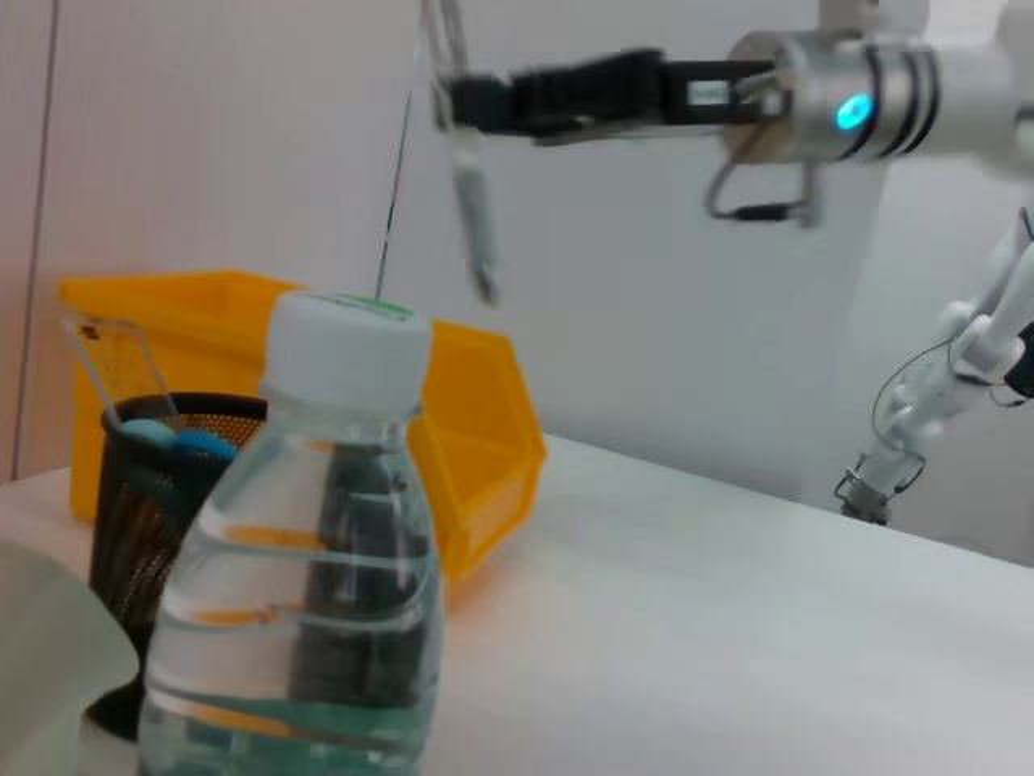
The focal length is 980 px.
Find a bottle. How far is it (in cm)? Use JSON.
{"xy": [296, 655], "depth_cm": 18.6}
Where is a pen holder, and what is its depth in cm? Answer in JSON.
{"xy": [155, 485], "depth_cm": 31.6}
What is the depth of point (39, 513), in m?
0.49
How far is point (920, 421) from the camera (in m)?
1.81
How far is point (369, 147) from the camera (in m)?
0.80
